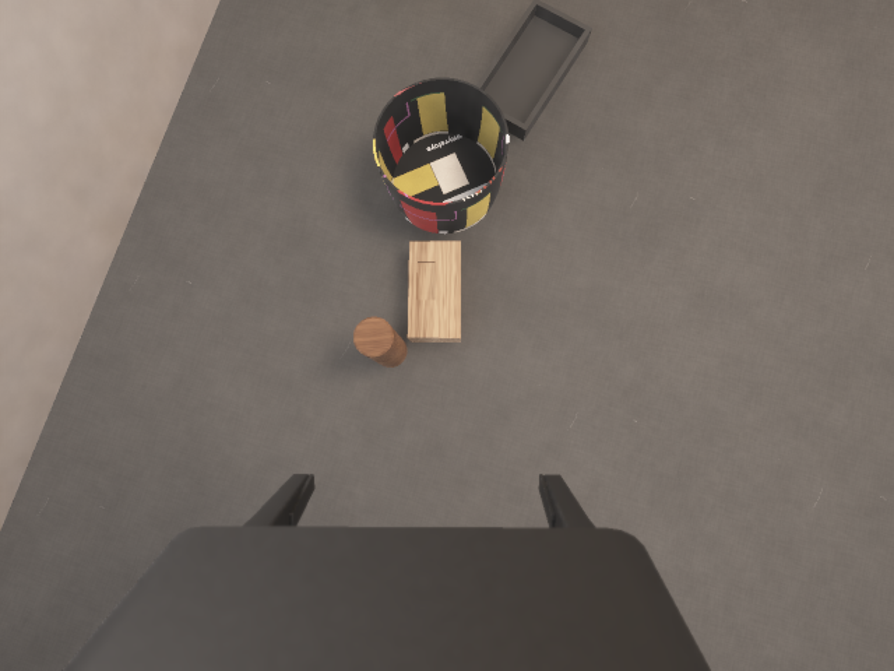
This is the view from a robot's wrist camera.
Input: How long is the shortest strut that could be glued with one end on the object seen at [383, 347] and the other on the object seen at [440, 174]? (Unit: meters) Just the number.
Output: 0.091
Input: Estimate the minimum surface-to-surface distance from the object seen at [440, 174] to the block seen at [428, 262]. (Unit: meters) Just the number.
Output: 0.012
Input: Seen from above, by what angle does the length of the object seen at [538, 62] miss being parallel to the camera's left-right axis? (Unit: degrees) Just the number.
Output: 58
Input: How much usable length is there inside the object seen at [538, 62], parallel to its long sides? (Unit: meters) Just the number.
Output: 0.103
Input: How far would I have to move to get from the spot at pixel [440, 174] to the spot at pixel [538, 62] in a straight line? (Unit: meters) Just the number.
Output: 0.136
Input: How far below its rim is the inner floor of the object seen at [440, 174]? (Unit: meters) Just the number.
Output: 0.070
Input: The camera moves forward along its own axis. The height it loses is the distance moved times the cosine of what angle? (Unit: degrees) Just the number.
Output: 9
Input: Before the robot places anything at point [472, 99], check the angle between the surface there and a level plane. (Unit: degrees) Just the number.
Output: 89
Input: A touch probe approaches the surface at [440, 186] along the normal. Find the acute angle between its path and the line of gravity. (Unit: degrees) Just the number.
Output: 0
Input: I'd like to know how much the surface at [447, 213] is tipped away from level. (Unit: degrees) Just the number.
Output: 89
